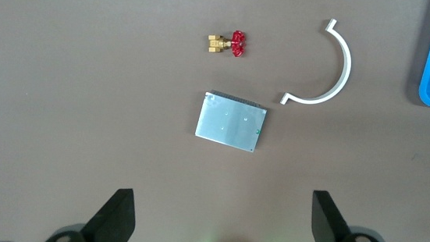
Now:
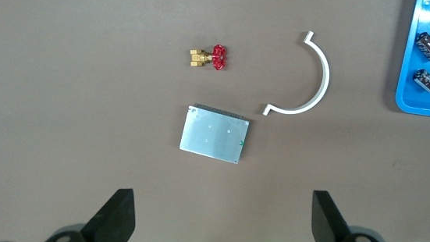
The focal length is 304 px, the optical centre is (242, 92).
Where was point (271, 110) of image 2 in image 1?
[289, 99]
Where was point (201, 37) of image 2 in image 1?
[220, 23]
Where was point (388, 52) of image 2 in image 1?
[413, 43]
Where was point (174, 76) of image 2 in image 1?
[191, 62]
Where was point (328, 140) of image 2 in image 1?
[346, 132]
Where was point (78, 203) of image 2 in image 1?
[93, 185]
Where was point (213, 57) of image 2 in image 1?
[232, 43]
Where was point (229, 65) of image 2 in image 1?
[247, 51]
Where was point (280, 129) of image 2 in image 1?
[297, 119]
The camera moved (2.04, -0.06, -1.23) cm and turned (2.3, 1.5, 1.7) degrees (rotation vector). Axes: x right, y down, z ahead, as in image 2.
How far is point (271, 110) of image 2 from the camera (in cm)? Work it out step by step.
Same point in image 1: (289, 99)
Lens distortion: small
Without the rotation = (289, 99) rotated by (-2.3, -1.5, -1.7) degrees = (281, 110)
Parallax in x = 281 - 271 = 10 px
Pixels from centre = 281 - 242 = 39 px
Depth = (focal length * move right - pixels from centre * move ahead) / parallax = (304 * 2.04 - 39 * (-1.23)) / 10 = (620.16 - (-47.97)) / 10 = 668.13 / 10 = 66.8 cm
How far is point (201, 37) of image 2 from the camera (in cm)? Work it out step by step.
Same point in image 1: (220, 23)
Lens distortion: small
Without the rotation = (220, 23) rotated by (-2.3, -1.5, -1.7) degrees = (210, 36)
Parallax in x = 210 - 201 = 9 px, too small to triangulate
Depth by eye ≈ 64.1 cm
